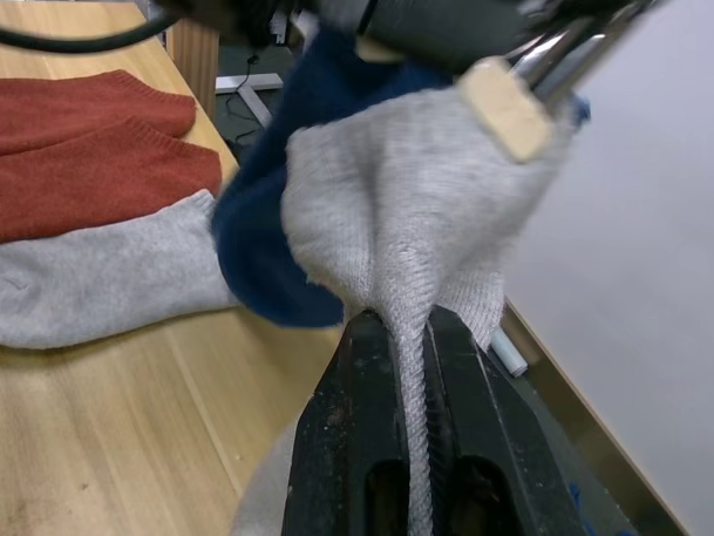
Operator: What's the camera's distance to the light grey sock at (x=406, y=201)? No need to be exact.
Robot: 89 mm or so.
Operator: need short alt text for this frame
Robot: Black gripper jaws holding grey knit fabric beside a table with red and grey socks.
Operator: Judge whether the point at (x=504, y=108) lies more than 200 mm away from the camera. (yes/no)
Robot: No
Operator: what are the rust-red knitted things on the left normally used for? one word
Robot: Wearing
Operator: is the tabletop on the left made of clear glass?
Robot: No, it has a light wood-grain surface.
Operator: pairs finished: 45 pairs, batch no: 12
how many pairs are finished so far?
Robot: 45 pairs are finished so far.
